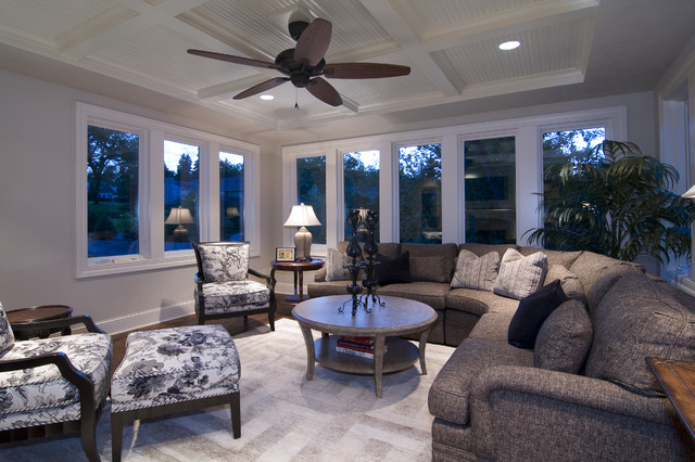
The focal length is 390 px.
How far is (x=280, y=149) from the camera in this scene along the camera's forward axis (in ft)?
20.5

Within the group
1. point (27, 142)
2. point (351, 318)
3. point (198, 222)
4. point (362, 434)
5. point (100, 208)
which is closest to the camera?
point (362, 434)

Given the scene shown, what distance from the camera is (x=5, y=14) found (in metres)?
2.65

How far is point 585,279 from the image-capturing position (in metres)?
2.70

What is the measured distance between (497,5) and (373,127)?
2.73 m

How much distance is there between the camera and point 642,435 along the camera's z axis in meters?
1.31

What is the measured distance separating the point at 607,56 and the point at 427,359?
2828 mm

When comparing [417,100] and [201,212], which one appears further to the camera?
[201,212]

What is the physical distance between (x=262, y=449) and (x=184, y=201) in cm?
379

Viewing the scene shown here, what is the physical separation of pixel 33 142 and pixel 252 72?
2076mm

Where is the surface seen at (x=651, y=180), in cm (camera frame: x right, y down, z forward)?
(257, -43, 327)

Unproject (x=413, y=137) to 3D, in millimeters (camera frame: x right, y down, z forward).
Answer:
(874, -1250, 5137)

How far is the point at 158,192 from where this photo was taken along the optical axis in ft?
15.0

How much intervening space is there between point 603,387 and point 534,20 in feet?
7.87

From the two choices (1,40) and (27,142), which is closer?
(1,40)

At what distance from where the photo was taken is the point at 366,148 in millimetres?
5555

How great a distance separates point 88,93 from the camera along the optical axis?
12.7ft

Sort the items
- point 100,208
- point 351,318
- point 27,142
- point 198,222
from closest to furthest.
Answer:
point 351,318 → point 27,142 → point 100,208 → point 198,222

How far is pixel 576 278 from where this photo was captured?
9.11ft

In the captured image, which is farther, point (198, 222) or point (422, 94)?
point (198, 222)

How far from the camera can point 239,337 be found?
153 inches

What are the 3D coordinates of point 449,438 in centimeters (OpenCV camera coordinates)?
(43, 87, 162)

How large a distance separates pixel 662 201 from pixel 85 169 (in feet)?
17.1
